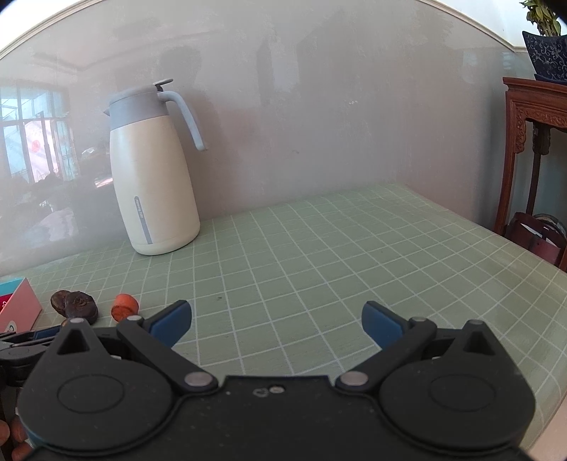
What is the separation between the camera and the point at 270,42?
0.408 m

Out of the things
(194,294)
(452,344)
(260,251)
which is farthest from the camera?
(260,251)

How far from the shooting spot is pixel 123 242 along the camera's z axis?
0.457m

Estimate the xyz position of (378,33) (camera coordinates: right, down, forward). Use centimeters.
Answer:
(23.3, -48.1, 43.8)

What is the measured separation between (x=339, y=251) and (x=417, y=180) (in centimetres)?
43.3

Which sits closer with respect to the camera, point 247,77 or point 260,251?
point 260,251

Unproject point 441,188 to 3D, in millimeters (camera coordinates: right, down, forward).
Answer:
(478, -154, 652)

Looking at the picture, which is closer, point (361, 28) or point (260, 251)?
point (260, 251)

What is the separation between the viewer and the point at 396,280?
0.273 meters

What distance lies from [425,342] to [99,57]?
0.610 m

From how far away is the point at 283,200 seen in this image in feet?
1.798

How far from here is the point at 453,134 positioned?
0.594 m

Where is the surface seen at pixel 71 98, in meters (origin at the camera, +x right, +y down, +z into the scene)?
(-0.408, -0.282, 0.343)

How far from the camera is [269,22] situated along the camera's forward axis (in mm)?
388

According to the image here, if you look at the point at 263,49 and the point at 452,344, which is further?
the point at 263,49

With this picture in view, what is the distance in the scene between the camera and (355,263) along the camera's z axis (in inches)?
12.40

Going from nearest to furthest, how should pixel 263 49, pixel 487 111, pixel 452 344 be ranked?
pixel 452 344
pixel 263 49
pixel 487 111

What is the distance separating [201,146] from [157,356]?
0.355 metres

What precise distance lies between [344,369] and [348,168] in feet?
1.525

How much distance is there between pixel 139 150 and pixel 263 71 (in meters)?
0.281

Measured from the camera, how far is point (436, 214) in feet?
1.361

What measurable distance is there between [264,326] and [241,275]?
0.314 feet

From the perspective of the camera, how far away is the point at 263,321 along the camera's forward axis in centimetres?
24.7
